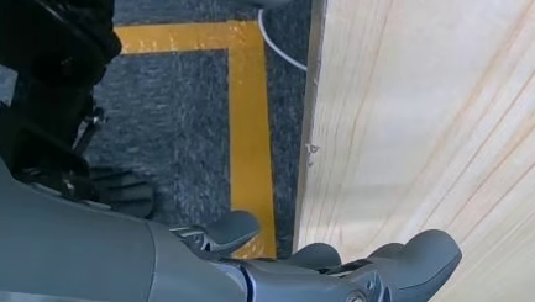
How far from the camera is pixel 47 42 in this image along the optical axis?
41.6 centimetres

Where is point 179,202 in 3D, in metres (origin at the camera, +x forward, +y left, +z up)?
(0.755, 0.114, -0.067)

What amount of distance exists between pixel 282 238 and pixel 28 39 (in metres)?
0.419

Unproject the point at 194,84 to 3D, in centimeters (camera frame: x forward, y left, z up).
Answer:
(82.8, 10.6, 10.0)

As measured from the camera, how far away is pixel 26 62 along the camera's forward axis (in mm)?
433

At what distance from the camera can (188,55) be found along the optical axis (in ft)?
2.785

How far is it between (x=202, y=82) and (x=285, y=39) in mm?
146

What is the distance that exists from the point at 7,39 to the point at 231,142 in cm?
40.8

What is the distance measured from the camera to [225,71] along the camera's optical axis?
834mm

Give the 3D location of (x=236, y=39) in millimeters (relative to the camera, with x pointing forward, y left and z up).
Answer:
(857, 47, 174)

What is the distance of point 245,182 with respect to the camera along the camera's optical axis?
761mm

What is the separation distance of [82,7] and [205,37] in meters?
0.448

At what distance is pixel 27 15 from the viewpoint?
0.391 meters

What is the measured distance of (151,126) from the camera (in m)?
0.804

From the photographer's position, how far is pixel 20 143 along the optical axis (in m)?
0.345

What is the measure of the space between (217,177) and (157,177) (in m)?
0.080

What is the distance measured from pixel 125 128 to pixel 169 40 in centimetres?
15.7

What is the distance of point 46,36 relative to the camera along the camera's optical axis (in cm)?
41.1
